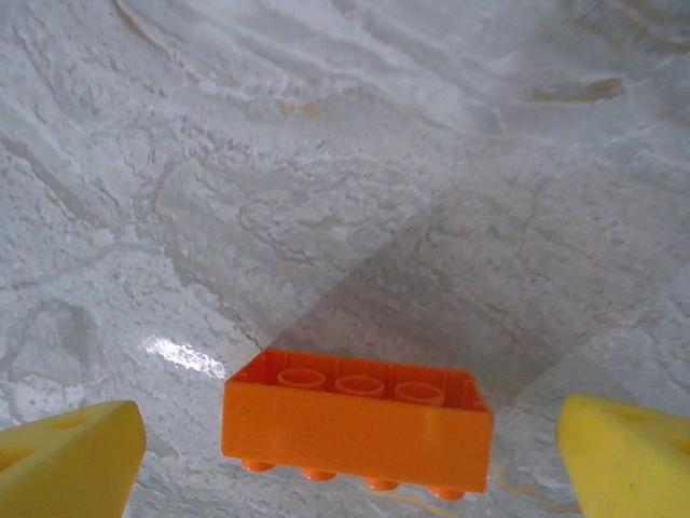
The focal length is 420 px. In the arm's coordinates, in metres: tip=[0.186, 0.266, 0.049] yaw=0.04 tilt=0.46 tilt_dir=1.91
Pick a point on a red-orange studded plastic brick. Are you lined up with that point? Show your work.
Red-orange studded plastic brick: pixel (356, 421)
Where the gripper would land: (353, 411)
Error right in the picture ~ 0.001 m
Error up in the picture ~ -0.003 m
Picture right, in the arm's axes = (cos(yaw), sin(yaw)) = (cos(0.04), sin(0.04)) = (0.999, 0.040)
Picture up, in the arm's axes = (-sin(yaw), cos(yaw)) = (-0.040, 0.999)
Move = error right * picture right + error up * picture up = 0.001 * (0.999, 0.040) + (-0.003) * (-0.040, 0.999) = (0.001, -0.003) m
New position = tip + move = (0.186, 0.266) + (0.001, -0.003) = (0.187, 0.263) m
Distance to move = sqrt(0.001**2 + (-0.003)**2) = 0.003 m
Lined up (within 0.02 m)? 0.003 < 0.02, so yes
